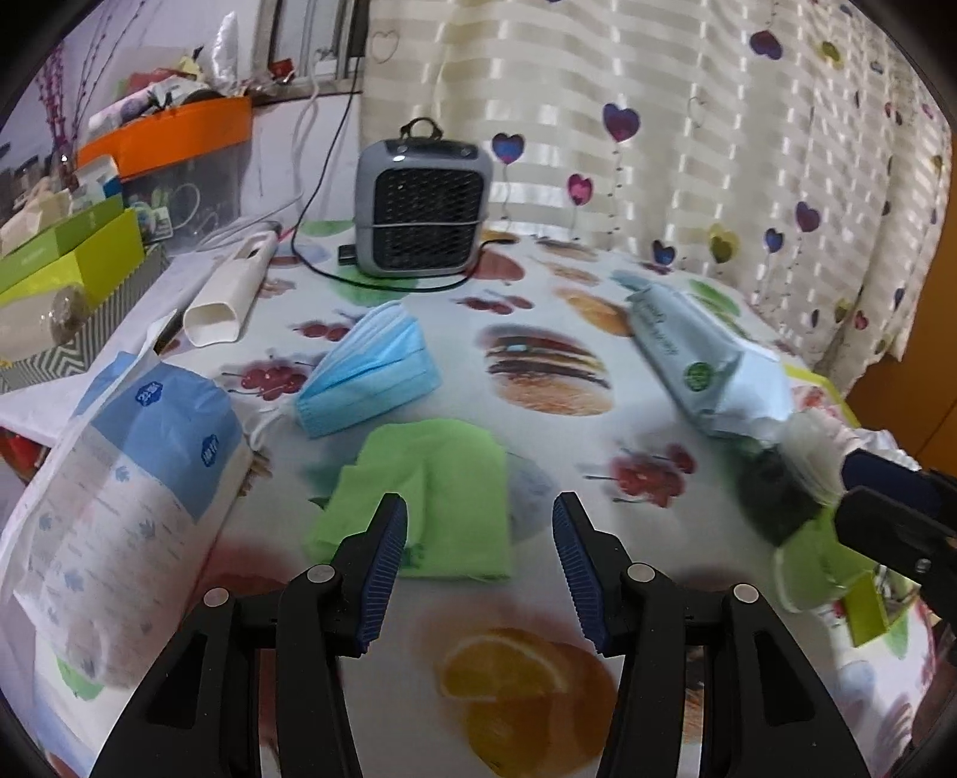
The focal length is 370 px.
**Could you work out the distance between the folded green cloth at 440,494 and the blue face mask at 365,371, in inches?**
Best guess: 3.0 in.

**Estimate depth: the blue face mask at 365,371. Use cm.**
I'd say 19.0 cm.

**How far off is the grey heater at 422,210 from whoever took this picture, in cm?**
Depth: 27.6 cm.

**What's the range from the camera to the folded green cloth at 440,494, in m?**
0.164 m, roughly.

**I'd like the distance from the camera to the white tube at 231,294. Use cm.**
Estimated at 21.7 cm.

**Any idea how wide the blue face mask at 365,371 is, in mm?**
Looks like 47 mm.

